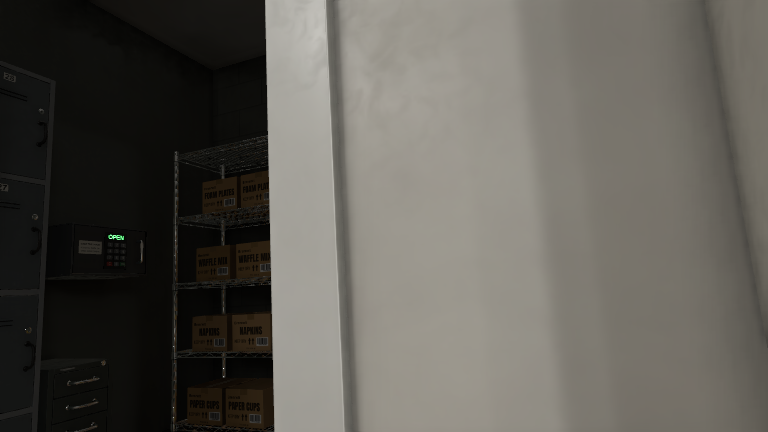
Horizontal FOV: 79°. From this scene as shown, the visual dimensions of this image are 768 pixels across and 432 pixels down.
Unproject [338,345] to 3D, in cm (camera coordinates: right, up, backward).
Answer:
(-3.9, -11.1, -39.9)

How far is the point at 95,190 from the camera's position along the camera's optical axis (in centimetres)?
254.6

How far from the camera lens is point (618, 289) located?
33.4 cm

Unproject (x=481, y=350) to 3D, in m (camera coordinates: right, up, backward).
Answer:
(0.077, -0.106, -0.366)

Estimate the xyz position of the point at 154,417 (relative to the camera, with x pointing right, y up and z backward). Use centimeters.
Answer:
(-134.4, -118.0, -272.0)

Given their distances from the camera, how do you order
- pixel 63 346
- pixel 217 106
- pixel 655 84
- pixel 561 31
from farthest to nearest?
1. pixel 217 106
2. pixel 63 346
3. pixel 561 31
4. pixel 655 84

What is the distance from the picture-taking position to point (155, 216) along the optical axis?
2890 mm

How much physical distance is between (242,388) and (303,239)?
2448mm

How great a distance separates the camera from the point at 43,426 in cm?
181.3

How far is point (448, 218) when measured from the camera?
0.389m

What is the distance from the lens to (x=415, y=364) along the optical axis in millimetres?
385

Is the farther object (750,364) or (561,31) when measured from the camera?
(561,31)

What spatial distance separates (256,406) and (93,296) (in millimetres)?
1045

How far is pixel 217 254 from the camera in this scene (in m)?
2.726

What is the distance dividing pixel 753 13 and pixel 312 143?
1.073 feet

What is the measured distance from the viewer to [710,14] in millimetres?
324

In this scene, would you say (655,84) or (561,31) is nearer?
(655,84)

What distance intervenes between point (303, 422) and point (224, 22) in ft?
9.932

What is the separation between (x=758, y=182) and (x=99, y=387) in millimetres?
2402

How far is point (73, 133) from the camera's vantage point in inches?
97.19

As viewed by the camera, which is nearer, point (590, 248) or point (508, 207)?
point (590, 248)

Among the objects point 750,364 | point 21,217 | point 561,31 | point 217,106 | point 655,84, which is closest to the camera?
point 750,364

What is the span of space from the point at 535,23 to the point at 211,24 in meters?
3.018
